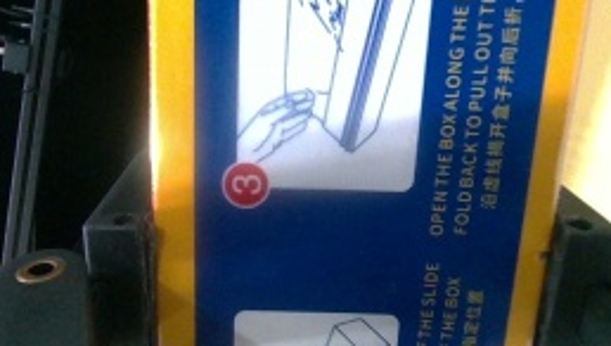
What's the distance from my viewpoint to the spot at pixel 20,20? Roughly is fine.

roughly 77 cm

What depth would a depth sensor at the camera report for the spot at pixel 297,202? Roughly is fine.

roughly 8 cm

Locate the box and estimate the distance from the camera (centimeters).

354,155, 8 cm

